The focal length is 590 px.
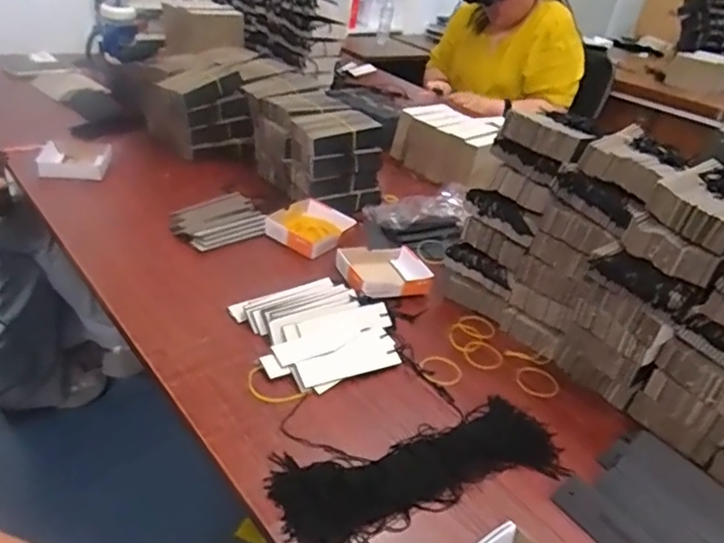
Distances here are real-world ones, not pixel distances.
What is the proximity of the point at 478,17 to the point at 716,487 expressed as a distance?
1.62 meters

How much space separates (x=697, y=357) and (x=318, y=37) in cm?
106.6

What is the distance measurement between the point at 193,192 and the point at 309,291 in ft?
1.23

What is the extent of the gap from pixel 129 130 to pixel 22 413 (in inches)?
28.89

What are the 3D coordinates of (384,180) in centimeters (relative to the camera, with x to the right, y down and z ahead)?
(4.5, -19.0, 123.3)

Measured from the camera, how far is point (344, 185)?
0.99 m

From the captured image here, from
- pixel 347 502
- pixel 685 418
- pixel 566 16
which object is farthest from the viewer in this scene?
pixel 566 16

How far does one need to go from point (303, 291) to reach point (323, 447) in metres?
0.25

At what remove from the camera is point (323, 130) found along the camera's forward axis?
96.3 cm

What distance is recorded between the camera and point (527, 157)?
75.2 cm

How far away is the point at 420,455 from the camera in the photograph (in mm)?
575

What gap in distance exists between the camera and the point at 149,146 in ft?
3.55

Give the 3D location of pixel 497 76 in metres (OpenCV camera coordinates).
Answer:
(0.415, -0.605, 1.850)

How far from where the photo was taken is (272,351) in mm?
669

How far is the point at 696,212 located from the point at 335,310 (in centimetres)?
40.1

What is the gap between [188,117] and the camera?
3.475 feet

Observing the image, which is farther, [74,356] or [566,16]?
[566,16]

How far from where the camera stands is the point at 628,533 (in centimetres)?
53.2

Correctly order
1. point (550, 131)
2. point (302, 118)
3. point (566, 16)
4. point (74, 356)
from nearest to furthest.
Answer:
1. point (550, 131)
2. point (302, 118)
3. point (74, 356)
4. point (566, 16)

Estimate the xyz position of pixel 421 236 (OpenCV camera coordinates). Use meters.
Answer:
(0.096, -0.058, 0.972)

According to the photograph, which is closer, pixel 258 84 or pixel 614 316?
pixel 614 316

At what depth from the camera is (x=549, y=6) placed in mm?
1745

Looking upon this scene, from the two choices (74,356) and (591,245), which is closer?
(591,245)
